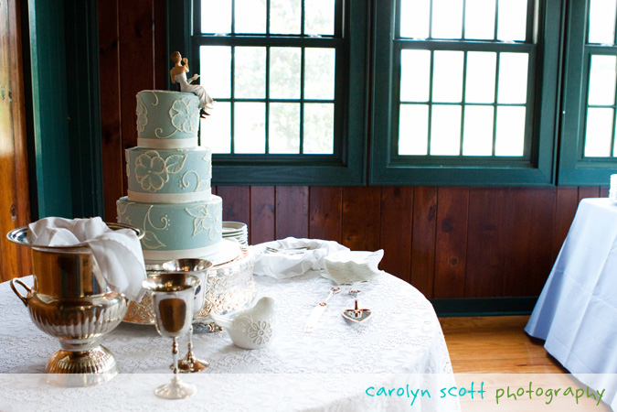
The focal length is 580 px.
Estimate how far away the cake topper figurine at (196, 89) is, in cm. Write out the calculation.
Opposite edges: (171, 54), (211, 109)
Physical size ≈ 16.0 cm
Apparent size = sqrt((211 - 171)^2 + (109 - 54)^2) = 68 px
Distance = focal length * physical size / apparent size = 580 * 16.0 / 68 = 136.5 cm
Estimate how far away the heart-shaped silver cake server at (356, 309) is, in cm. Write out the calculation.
Opposite edges: (357, 290), (357, 323)
Physical size ≈ 7.0 cm
Apparent size = 323 - 290 = 33 px
Distance = focal length * physical size / apparent size = 580 * 7.0 / 33 = 123.0 cm
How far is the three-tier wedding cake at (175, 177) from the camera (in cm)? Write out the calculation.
Opposite edges: (169, 90), (169, 260)
Physical size ≈ 37.5 cm
Apparent size = 260 - 90 = 170 px
Distance = focal length * physical size / apparent size = 580 * 37.5 / 170 = 127.9 cm
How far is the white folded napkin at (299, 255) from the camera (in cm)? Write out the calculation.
Opposite edges: (253, 269), (348, 249)
Physical size ≈ 27.0 cm
Apparent size = sqrt((348 - 253)^2 + (269 - 249)^2) = 97 px
Distance = focal length * physical size / apparent size = 580 * 27.0 / 97 = 161.4 cm
